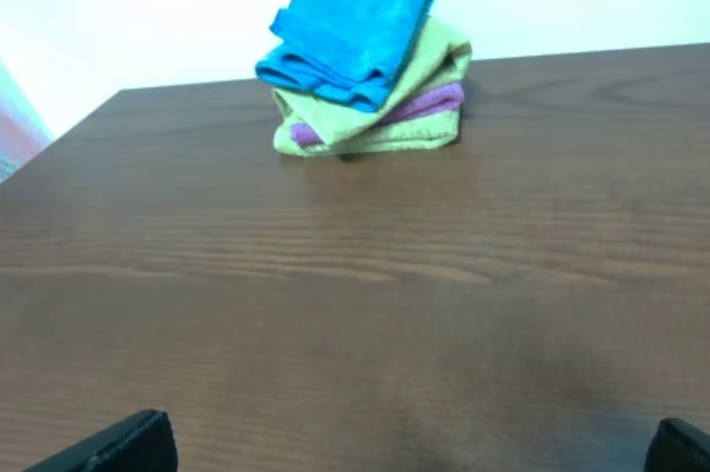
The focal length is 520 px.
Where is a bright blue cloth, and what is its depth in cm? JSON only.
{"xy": [351, 21], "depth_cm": 43.3}
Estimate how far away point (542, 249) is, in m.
0.34
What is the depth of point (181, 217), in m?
0.43
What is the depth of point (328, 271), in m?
0.35
